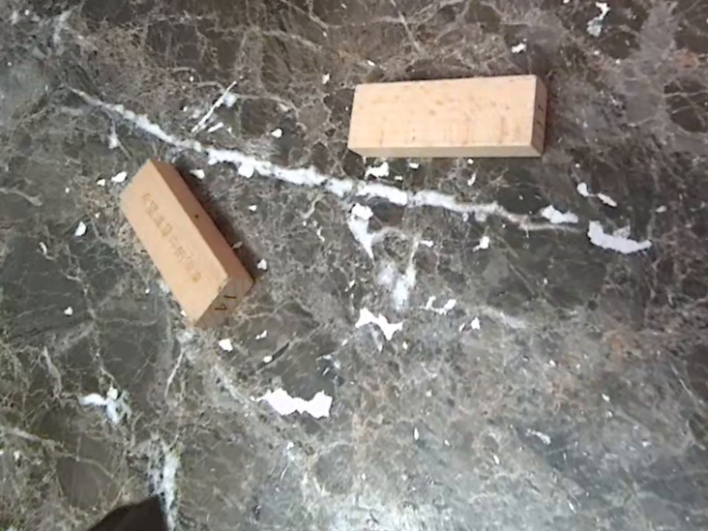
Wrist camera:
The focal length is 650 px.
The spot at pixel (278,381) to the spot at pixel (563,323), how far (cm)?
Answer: 11.8 centimetres
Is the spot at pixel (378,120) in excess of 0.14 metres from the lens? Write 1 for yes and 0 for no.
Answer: 1
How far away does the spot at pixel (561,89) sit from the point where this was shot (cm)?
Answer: 22.5 centimetres
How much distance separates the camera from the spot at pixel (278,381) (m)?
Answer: 0.277 metres
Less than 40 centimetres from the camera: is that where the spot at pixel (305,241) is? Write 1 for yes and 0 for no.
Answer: 1
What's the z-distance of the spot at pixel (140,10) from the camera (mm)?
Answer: 352 millimetres
